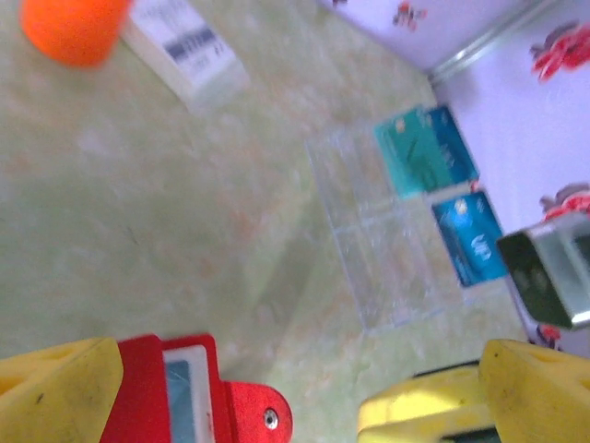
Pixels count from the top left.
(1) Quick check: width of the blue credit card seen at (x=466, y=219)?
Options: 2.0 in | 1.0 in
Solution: 2.0 in
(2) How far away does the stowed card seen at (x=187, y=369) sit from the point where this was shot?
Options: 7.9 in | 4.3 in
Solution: 7.9 in
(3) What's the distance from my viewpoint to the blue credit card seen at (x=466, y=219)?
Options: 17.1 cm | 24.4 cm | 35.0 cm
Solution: 35.0 cm
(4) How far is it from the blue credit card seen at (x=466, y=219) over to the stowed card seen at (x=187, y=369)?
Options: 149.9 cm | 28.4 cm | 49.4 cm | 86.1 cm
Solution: 28.4 cm
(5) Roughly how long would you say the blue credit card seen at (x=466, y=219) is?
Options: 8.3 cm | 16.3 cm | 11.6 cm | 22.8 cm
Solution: 8.3 cm
